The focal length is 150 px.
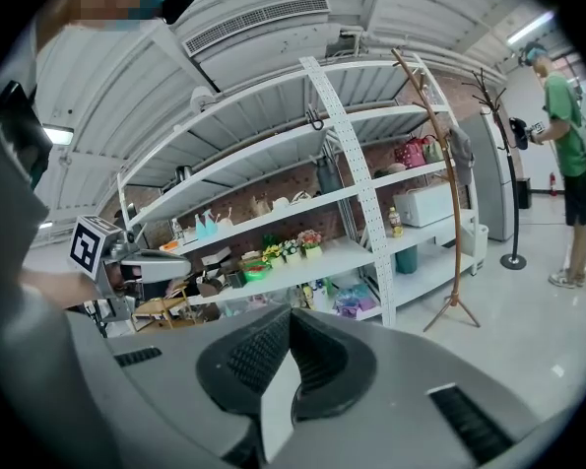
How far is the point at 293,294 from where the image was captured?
4.764ft

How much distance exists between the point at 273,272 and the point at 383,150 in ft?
5.283

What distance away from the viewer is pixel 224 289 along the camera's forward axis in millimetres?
1059

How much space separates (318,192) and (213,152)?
4.027 feet

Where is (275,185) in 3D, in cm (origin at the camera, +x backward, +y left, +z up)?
(-145.4, 17.9, 49.2)

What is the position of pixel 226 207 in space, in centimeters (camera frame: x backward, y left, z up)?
(-154.0, 73.3, 29.7)

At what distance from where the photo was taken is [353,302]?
0.991m

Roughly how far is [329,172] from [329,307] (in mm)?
1000

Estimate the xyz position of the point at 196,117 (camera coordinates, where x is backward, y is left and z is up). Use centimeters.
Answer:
(-76.5, 66.7, 80.4)

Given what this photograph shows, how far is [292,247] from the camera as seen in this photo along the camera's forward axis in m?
1.097

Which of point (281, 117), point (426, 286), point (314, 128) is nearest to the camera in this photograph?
point (314, 128)

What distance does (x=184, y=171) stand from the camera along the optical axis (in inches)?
39.33

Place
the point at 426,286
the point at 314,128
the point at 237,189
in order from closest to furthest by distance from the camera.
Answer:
the point at 314,128 → the point at 426,286 → the point at 237,189

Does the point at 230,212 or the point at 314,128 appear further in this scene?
the point at 230,212

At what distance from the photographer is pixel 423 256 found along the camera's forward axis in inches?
47.89

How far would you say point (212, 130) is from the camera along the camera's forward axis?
3.226ft

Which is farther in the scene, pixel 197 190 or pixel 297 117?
pixel 297 117

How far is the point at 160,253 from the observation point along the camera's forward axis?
19.6 cm

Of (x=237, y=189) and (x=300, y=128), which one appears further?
(x=237, y=189)

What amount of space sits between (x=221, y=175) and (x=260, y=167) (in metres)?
0.323

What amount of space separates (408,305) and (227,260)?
1677 mm

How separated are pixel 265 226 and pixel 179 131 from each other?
112.6cm

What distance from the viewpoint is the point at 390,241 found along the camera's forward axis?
0.890 meters
